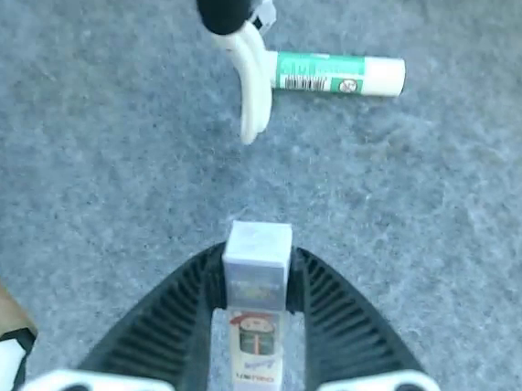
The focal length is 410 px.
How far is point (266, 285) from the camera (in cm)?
11.8
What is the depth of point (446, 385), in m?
0.20
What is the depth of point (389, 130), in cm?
23.1
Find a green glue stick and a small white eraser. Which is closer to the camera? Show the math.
Green glue stick: at (338, 73), depth ≈ 21.9 cm
Small white eraser: at (258, 256), depth ≈ 11.7 cm
Compare the depths: 11.7 < 21.9
Closer to the camera: small white eraser
